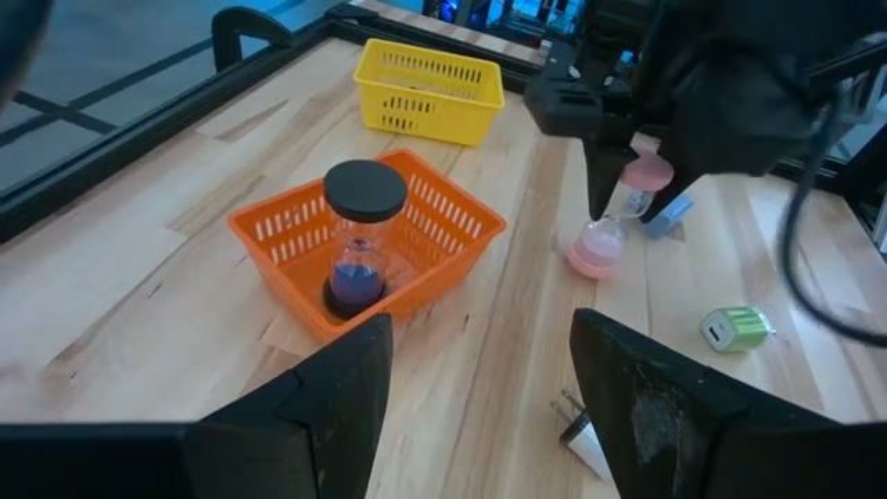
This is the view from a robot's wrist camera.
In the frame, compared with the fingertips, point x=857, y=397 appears lower.
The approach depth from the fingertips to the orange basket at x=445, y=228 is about 10 inches.
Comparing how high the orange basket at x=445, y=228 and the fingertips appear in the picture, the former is higher.
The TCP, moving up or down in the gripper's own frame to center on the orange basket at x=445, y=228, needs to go 2 inches down.
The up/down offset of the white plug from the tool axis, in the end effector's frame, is 5 inches down.
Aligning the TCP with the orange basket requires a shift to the left.
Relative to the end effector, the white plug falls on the right.
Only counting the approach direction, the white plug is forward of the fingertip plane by 4 inches.
